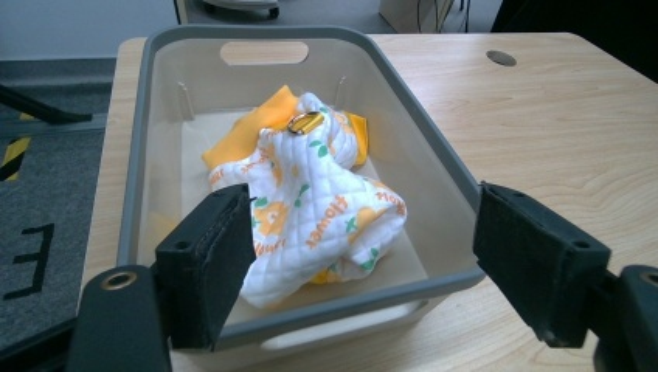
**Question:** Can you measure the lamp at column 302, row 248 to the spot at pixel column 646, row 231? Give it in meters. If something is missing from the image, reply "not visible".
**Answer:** not visible

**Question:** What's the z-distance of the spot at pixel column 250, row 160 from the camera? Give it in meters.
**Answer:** 0.257 m

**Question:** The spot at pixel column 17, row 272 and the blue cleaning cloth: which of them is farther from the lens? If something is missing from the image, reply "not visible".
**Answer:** not visible

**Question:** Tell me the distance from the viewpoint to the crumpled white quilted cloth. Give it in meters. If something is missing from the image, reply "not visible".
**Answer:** 0.182 m

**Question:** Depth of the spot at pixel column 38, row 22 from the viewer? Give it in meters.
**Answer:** 1.161 m

